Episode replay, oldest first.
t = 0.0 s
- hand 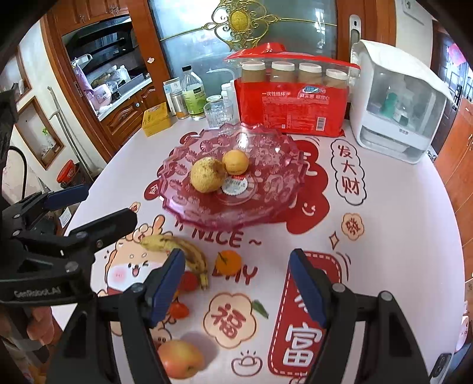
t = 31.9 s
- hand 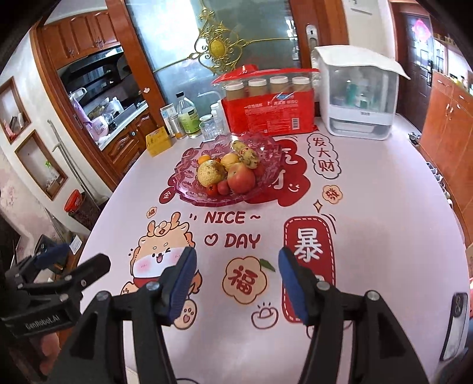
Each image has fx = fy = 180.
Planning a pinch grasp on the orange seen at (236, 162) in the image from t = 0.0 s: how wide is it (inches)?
2 inches
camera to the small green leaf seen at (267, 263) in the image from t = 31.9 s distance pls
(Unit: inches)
12 inches
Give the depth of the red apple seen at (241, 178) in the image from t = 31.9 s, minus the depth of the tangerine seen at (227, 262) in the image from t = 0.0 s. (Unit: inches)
5 inches
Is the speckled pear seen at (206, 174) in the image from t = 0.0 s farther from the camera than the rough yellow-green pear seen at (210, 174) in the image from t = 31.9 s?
no
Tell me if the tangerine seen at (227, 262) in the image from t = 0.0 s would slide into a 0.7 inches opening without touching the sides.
no
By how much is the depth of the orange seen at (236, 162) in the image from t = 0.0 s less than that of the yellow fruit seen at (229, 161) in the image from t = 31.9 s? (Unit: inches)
4 inches
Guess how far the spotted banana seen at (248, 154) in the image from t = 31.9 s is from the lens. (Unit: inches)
15 inches
